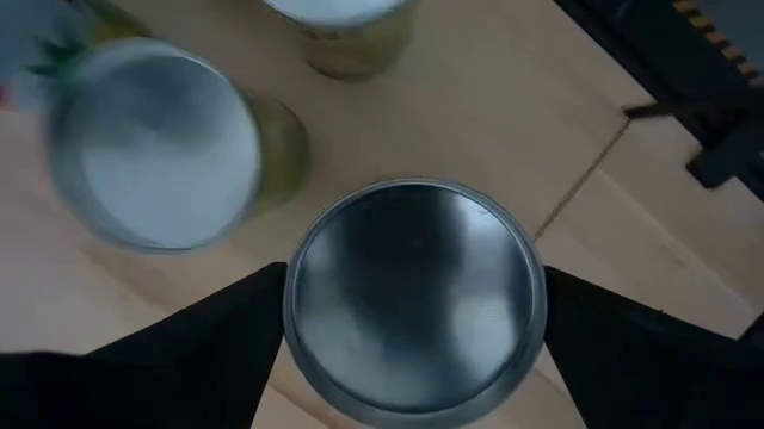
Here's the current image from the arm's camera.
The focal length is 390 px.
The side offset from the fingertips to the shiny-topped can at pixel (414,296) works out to 0.1 inches left.
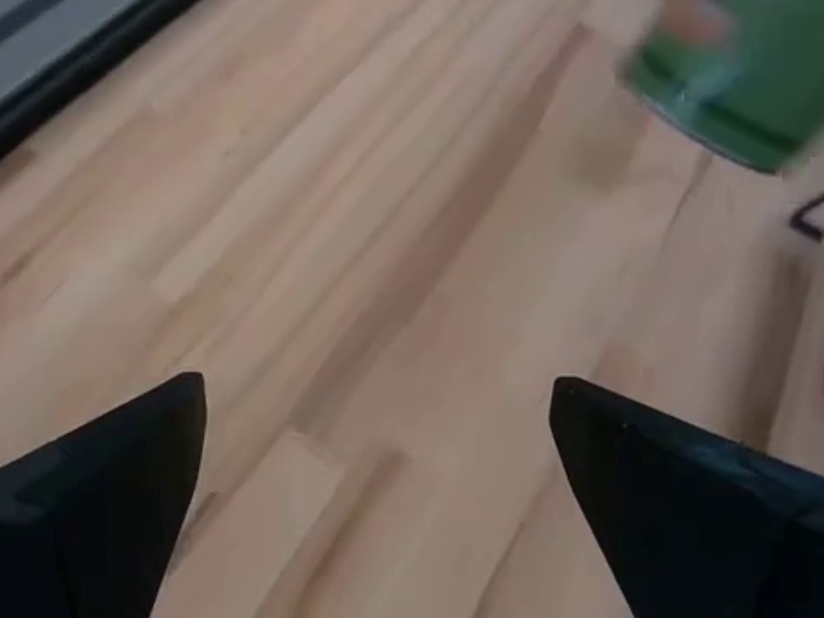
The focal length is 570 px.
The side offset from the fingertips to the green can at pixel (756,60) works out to 4.6 inches right.
